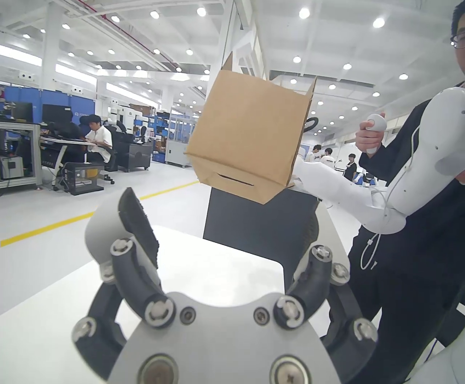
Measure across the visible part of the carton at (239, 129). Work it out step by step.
Actual span ≈ 7.2 cm
Endpoints: (198, 118), (298, 145)
Apparent span = √((298 − 198)² + (145 − 118)²) = 104 px
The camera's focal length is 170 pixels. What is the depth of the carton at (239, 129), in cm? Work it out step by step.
Depth = focal length × actual span / apparent span = 170 × 7.2 / 104 = 11.8 cm
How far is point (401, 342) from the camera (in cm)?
48.5
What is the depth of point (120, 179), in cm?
362.1
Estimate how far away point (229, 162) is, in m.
0.12
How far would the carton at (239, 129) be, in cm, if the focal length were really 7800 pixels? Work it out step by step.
Depth = focal length × actual span / apparent span = 7800 × 7.2 / 104 = 540.0 cm
